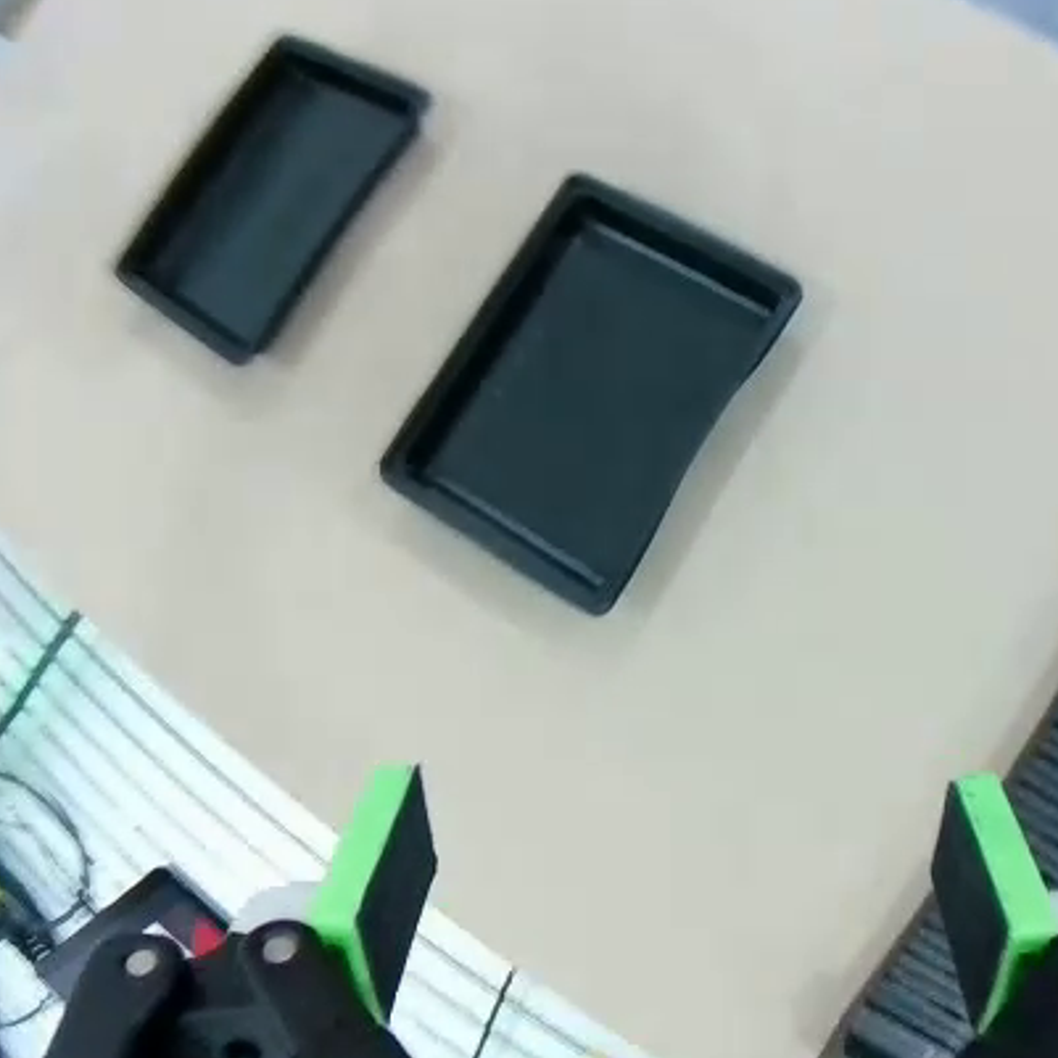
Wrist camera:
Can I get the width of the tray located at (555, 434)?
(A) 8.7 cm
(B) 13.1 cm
B
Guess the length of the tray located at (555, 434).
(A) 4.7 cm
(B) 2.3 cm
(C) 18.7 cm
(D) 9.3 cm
C
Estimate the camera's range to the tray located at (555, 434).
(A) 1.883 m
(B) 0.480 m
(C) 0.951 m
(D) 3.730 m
B
